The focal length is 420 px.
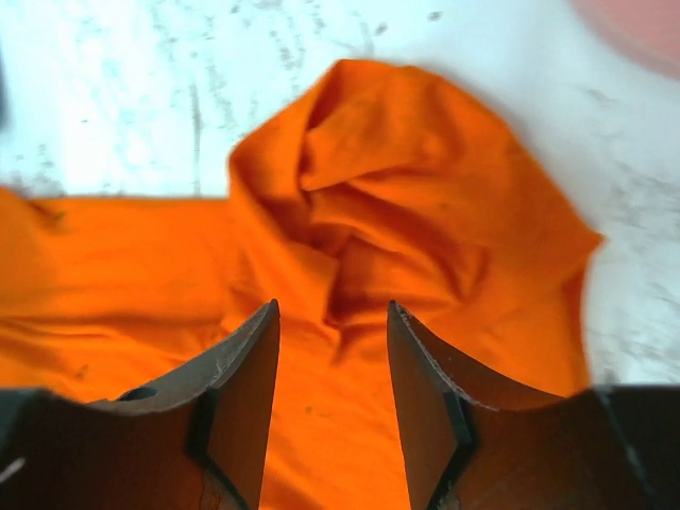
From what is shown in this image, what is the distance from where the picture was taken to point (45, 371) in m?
0.358

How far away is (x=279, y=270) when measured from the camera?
215mm

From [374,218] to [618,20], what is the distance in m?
0.123

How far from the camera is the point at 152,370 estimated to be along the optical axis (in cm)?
29.9

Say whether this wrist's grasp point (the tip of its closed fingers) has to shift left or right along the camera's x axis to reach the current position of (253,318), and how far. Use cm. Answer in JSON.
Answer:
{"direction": "left", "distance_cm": 2.4}

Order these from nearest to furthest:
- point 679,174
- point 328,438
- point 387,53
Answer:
point 679,174, point 387,53, point 328,438

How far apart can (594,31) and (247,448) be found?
0.677ft

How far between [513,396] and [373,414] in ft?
0.594

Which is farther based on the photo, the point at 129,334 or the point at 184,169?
the point at 129,334

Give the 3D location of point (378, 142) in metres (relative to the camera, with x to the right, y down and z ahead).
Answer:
(0.019, -0.054, 0.199)

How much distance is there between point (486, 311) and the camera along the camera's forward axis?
20.4 cm

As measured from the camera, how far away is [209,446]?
0.068 meters

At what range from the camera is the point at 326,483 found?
0.835 ft

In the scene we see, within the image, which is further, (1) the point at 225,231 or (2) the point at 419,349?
(1) the point at 225,231

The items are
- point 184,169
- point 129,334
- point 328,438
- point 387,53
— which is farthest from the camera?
point 129,334

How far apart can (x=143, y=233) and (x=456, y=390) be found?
264 mm

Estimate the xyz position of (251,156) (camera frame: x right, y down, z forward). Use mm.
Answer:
(-46, -52, 218)

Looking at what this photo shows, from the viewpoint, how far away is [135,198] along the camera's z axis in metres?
0.291

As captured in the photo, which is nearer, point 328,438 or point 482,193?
point 482,193

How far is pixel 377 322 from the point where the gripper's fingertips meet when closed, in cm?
7.6

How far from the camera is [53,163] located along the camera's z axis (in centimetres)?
32.2

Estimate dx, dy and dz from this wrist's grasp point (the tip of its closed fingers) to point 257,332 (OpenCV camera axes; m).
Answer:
(-0.020, 0.000, -0.035)

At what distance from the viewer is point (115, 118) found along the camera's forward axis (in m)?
0.290

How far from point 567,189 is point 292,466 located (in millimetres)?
223

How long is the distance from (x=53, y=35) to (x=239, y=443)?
351 mm

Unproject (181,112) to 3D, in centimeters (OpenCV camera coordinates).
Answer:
(-10.1, -9.3, 26.6)

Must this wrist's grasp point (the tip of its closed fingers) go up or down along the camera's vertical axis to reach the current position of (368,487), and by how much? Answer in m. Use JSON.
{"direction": "down", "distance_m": 0.116}
